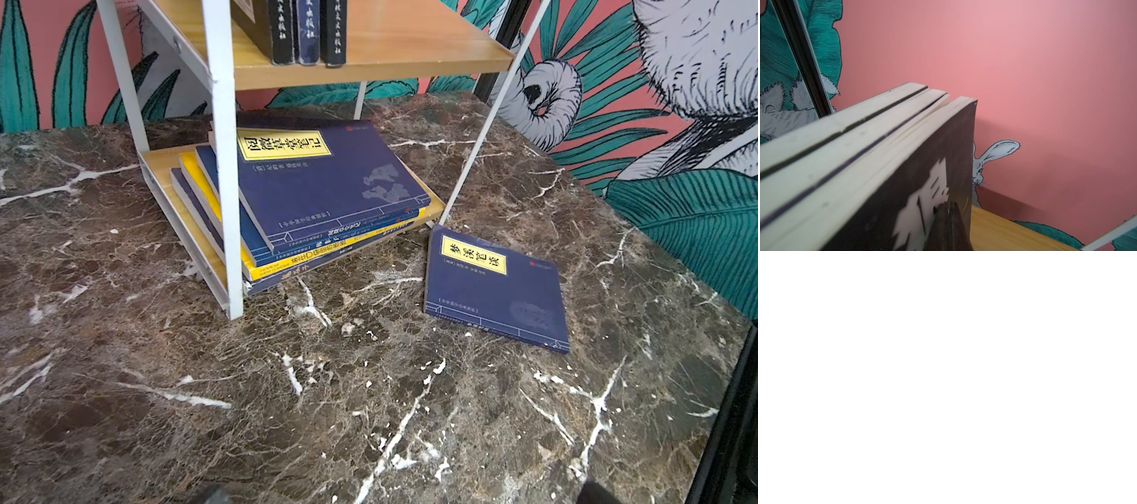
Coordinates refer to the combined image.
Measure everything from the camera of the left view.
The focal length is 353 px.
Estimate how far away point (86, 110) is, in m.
0.42
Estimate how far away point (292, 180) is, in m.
0.33
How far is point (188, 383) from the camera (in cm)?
28.7
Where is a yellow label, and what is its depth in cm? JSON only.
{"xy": [474, 254], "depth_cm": 46.7}
